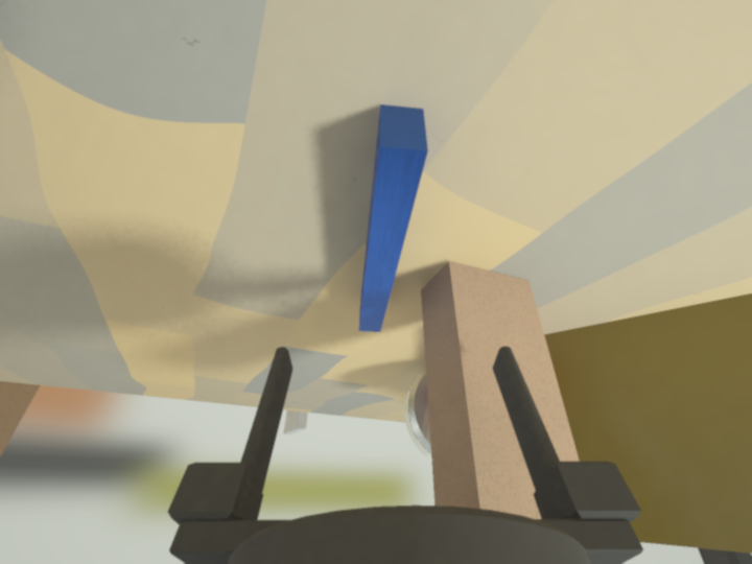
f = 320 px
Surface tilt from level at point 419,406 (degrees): 90 deg
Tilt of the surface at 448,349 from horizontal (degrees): 90 deg
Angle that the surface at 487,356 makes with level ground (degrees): 90 deg
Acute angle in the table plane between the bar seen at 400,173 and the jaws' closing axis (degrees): 85 deg
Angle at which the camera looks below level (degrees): 32 deg
